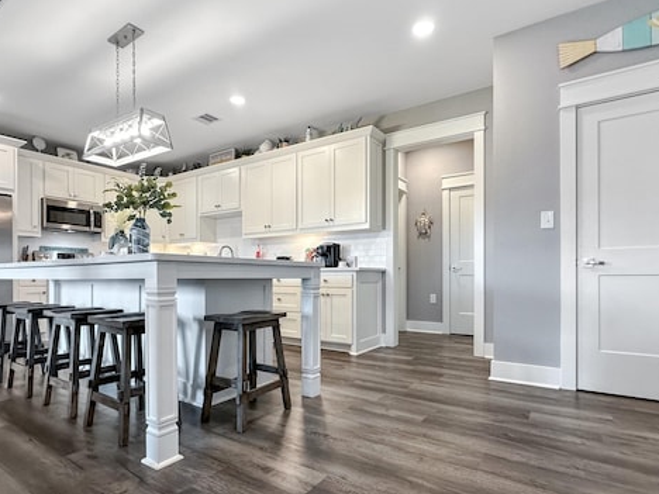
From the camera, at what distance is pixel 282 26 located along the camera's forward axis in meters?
2.97

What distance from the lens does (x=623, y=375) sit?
8.07ft

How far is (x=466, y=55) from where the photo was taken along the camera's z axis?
3.40 m

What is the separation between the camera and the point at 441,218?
18.1ft

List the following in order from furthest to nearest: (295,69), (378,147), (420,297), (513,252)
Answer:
(420,297), (378,147), (295,69), (513,252)

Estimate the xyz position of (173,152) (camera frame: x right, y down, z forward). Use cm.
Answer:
(-233, -138, 593)

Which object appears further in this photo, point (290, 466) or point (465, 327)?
point (465, 327)

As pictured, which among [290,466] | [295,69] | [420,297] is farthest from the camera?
[420,297]

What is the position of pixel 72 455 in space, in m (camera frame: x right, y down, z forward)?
(-1.14, 0.92, 1.64)

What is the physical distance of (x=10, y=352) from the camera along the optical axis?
287cm

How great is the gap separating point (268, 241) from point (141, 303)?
2.97m

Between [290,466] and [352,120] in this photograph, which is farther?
[352,120]

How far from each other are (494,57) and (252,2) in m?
1.83

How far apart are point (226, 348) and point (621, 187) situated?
9.09ft

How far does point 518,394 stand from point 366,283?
1.95m

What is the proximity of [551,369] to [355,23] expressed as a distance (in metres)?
2.86

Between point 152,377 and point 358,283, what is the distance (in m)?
2.61

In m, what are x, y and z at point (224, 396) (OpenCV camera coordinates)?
(-0.66, 0.95, 2.37)

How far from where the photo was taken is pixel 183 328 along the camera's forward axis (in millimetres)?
2351

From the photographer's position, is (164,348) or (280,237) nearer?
(164,348)

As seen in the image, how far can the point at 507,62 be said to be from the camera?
3047 mm

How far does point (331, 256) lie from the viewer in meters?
4.70

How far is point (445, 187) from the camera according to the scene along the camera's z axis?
18.1ft
